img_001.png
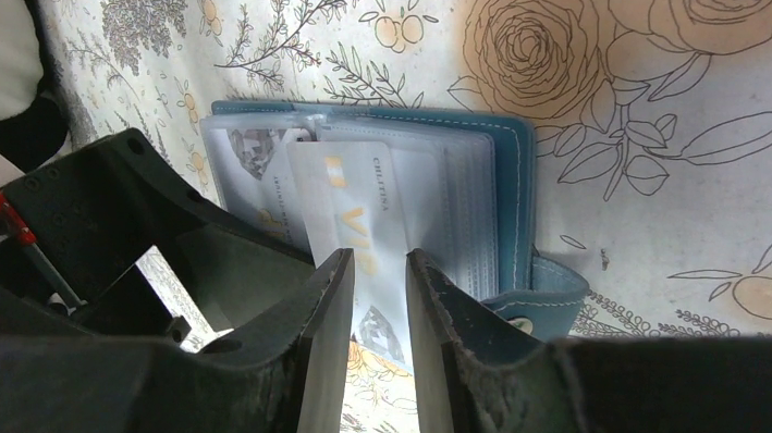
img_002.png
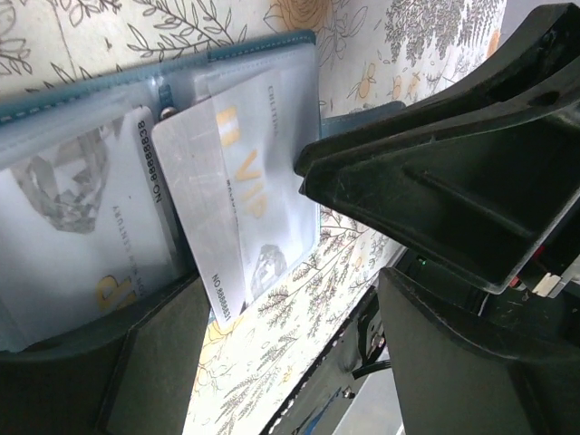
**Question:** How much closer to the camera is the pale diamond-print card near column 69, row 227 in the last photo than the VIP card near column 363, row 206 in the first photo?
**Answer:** 71 millimeters

